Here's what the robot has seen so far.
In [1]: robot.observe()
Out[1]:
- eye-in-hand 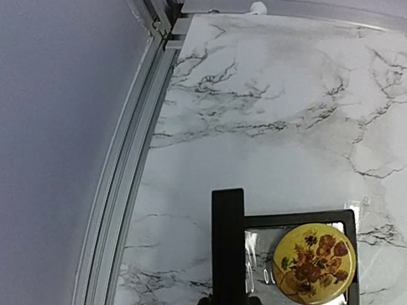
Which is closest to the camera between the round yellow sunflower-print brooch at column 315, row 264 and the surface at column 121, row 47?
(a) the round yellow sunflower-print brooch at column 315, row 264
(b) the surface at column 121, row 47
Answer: a
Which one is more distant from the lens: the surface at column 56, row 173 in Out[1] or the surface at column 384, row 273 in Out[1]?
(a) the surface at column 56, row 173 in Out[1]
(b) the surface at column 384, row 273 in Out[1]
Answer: a
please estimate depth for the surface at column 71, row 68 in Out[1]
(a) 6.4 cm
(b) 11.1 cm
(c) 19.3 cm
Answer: c
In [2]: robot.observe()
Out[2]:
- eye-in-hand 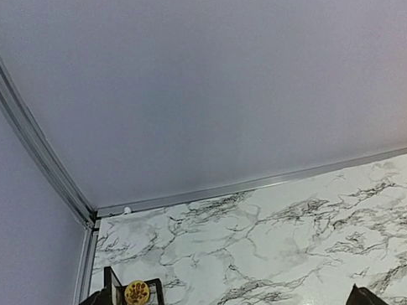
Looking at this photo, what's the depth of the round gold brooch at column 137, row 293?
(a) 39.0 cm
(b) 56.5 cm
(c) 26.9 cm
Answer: a
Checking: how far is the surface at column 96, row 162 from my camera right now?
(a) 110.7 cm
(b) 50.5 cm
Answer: b
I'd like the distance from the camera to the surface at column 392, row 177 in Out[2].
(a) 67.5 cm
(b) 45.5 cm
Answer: b
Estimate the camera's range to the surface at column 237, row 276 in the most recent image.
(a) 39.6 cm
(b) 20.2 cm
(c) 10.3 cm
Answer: a
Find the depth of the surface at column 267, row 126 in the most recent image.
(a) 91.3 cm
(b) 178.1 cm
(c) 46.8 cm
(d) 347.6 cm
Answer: c
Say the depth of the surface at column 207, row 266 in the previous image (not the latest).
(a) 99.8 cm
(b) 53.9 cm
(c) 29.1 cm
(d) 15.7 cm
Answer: d
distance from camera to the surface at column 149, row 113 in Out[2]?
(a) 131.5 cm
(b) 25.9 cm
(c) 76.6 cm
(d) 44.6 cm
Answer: d
